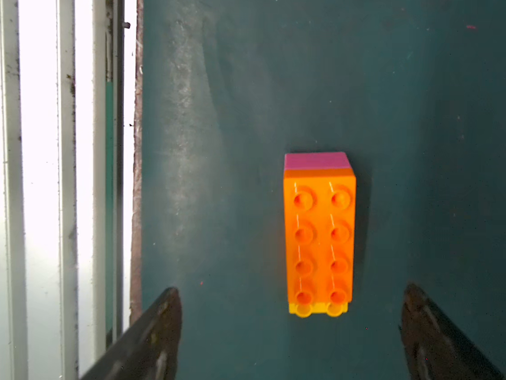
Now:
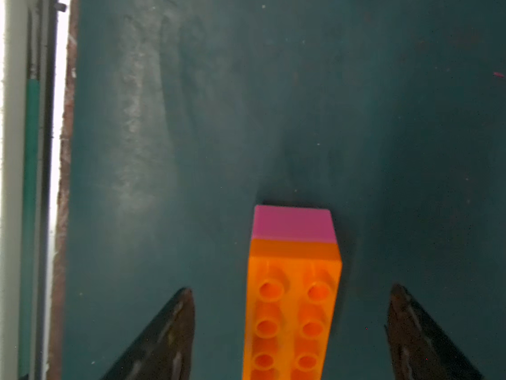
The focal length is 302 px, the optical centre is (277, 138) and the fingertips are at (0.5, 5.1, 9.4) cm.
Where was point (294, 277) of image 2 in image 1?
[319, 191]
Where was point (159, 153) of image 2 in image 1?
[207, 122]
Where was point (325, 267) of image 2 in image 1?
[343, 183]
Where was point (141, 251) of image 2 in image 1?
[199, 203]
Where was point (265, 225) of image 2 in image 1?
[294, 162]
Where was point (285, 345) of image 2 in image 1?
[319, 252]
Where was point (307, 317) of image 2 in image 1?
[333, 223]
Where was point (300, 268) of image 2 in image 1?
[324, 184]
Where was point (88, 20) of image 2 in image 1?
[149, 27]
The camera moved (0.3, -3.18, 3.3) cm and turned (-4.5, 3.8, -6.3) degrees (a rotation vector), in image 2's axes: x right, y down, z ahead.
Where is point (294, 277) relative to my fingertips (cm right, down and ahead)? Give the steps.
In image 1: (319, 191)
Lens distortion: small
With the camera's turn undone = (319, 191) rotated by (4.5, -3.8, 6.3) degrees = (294, 170)
Parallax in y = 170 - 277 = -107 px
Pixels from centre = 170 - 138 = 32 px
Depth = (focal length * move down - pixels from centre * move ahead) / parallax = (302 * (-3.18) - 32 * 3.3) / (-107) = (-960.36 - 105.6) / (-107) = -1065.96 / (-107) = 10.0 cm
Right of the camera: about 0.5 cm
Down from the camera: about 4.3 cm
Offset = (right, down, depth) - fingertips = (0.5, 4.3, 10.0) - (0.5, 5.1, 9.4) = (0.0, -0.8, 0.6) cm
Between the fingers? maybe
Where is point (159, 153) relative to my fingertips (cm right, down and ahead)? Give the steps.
In image 1: (207, 122)
Lens distortion: small
With the camera's turn undone = (207, 122) rotated by (4.5, -3.8, 6.3) degrees = (188, 89)
Parallax in y = 89 - 153 = -64 px
Pixels from centre = 89 - 138 = -49 px
Depth = (focal length * move down - pixels from centre * move ahead) / parallax = (302 * (-3.18) - (-49) * 3.3) / (-64) = (-960.36 - (-161.7)) / (-64) = -798.66 / (-64) = 12.5 cm
Right of the camera = (x - centre x) * depth / focal length = (159 - 277) * 12.5 / 302 = -4.9 cm
Down from the camera = (y - centre y) * depth / focal length = (153 - 138) * 12.5 / 302 = 0.6 cm
Offset = (right, down, depth) - fingertips = (-4.9, 0.6, 12.5) - (0.5, 5.1, 9.4) = (-5.4, -4.5, 3.1) cm
Between the fingers? no
